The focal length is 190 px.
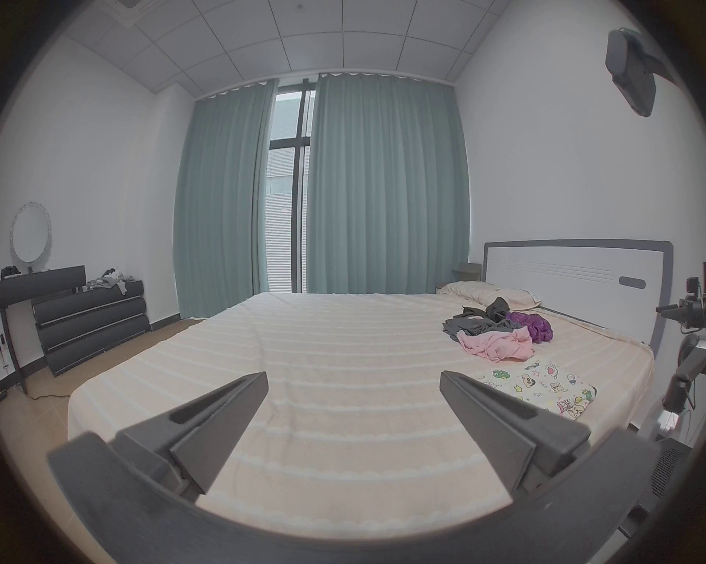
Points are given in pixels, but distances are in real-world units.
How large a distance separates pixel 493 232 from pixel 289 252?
6.352 feet

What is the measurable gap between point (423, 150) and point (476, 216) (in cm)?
86.5

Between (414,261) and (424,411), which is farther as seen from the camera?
(414,261)

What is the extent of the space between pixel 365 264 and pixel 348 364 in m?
1.34

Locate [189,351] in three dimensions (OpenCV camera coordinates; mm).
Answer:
(-551, 234, 499)

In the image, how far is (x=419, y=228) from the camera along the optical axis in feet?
5.79

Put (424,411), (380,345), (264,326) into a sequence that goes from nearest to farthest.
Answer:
1. (424,411)
2. (380,345)
3. (264,326)

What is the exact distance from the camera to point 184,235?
170.1 cm

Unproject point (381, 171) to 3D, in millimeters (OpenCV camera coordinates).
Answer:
(283, -1069, 1669)

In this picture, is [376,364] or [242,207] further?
[242,207]

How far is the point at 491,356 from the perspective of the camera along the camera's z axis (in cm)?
48.7

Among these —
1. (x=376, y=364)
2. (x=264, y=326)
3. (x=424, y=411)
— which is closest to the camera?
(x=424, y=411)

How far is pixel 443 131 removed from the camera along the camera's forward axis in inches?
63.64

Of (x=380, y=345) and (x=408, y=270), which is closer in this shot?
(x=380, y=345)

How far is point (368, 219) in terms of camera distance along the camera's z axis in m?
1.74

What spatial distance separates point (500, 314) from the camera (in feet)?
2.30

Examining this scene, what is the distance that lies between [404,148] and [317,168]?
89.5 cm

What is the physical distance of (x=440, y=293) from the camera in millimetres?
1529

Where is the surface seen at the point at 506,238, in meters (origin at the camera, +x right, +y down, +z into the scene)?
(1.244, -0.356, 1.260)

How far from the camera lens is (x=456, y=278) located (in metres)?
1.87

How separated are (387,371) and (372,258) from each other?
54.53 inches

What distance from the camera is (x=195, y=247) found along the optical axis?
172.7 cm

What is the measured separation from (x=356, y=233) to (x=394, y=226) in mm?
372
